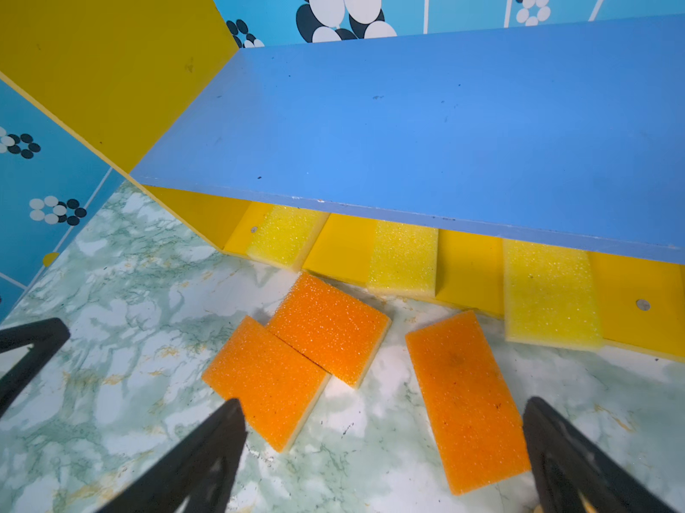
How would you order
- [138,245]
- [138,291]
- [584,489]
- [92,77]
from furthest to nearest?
[138,245]
[138,291]
[92,77]
[584,489]

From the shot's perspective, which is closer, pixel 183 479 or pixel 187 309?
pixel 183 479

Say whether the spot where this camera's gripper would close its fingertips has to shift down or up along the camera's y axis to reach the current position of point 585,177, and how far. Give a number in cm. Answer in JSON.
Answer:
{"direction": "up", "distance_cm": 9.2}

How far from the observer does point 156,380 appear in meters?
0.34

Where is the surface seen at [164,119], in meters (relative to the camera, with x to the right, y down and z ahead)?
(-0.179, -0.131, 0.312)

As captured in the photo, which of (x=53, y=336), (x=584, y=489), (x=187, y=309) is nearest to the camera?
(x=584, y=489)

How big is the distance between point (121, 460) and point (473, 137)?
1.389 ft

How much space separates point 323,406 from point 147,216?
0.42 meters

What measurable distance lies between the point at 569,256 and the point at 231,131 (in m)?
0.33

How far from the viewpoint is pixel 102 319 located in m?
0.41

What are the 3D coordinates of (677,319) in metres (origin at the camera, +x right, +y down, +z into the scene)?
(0.279, 0.050, 0.211)

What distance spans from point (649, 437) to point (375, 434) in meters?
0.21

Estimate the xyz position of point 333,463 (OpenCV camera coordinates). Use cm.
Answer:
(-0.6, 16.6, 25.2)

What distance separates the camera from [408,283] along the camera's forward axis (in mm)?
276

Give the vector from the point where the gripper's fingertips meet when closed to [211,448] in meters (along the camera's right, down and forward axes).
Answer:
(-0.047, 0.001, -0.009)

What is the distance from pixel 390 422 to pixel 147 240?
0.43m

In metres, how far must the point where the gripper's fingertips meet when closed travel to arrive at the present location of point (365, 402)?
0.19

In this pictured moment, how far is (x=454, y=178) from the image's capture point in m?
0.18

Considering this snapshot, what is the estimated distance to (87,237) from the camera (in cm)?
51.9

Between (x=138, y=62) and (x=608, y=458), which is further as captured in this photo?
(x=138, y=62)

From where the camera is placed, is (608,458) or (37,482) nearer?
(608,458)

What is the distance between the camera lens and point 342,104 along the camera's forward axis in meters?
0.25

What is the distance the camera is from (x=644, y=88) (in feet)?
0.56

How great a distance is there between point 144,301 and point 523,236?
17.51 inches

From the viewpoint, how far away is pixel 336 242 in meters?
0.35

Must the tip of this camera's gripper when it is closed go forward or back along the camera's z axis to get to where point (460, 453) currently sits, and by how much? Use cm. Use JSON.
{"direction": "forward", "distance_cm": 11.5}

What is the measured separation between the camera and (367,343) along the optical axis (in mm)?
274
